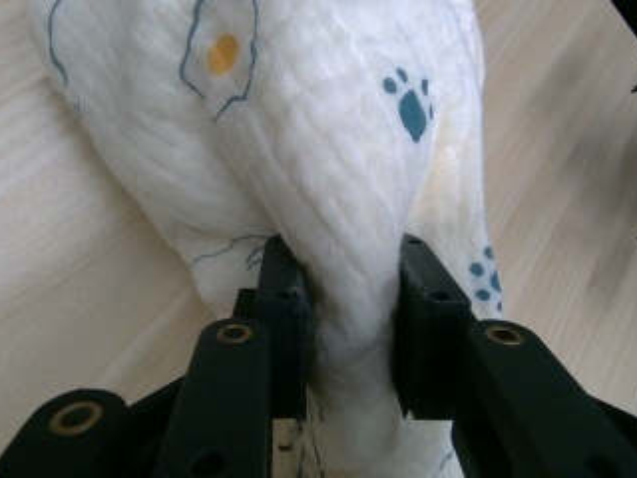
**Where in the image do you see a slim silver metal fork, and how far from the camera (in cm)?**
I'd need a view that shows the slim silver metal fork, and this one doesn't.

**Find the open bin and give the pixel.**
I'd need a view that shows the open bin, and this one doesn't.

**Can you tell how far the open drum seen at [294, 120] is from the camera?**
The camera can't see the open drum from here.

